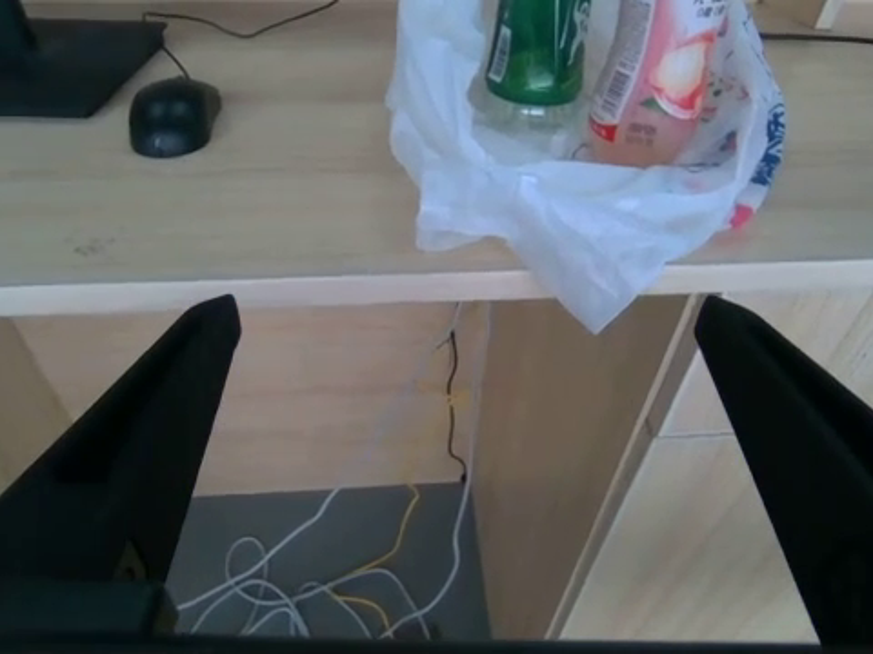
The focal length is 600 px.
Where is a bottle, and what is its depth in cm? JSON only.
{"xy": [653, 80], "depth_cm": 33.1}
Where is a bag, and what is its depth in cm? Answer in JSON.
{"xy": [597, 220], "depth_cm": 25.7}
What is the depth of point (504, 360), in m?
0.815
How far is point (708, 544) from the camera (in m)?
0.526
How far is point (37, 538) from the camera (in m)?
0.071
